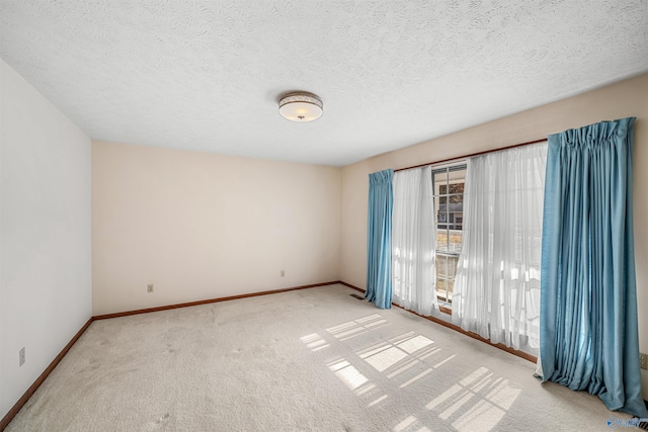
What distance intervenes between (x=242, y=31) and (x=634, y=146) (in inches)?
114

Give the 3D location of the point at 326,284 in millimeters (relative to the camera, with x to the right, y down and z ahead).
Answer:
(52, 1421, 5395)

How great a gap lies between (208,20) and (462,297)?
3555 millimetres

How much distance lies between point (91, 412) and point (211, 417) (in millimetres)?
887

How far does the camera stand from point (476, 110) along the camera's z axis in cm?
259

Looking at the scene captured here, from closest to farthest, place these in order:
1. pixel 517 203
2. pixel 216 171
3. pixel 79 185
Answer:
pixel 517 203, pixel 79 185, pixel 216 171

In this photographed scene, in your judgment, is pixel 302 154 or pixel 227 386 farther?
pixel 302 154

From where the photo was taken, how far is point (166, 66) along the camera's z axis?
1819 mm

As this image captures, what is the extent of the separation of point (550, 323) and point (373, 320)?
6.32ft

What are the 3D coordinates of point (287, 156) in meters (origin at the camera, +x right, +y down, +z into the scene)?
(-0.64, -1.03, 4.50)

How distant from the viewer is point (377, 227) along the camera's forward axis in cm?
440

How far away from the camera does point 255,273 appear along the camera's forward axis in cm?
470

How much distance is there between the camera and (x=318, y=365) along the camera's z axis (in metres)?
2.52

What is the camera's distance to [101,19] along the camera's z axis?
4.58 ft

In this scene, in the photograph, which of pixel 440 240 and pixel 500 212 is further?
pixel 440 240

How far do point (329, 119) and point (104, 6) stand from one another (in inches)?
75.1

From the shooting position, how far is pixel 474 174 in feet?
9.95

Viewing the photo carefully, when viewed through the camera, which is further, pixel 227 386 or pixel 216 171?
pixel 216 171

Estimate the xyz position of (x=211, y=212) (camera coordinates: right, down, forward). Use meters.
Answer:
(-1.87, -0.05, 4.32)

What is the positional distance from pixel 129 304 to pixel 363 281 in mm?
3739

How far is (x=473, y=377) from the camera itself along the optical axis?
232 cm

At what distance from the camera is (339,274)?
18.4 ft

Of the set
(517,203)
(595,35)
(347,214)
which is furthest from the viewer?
(347,214)
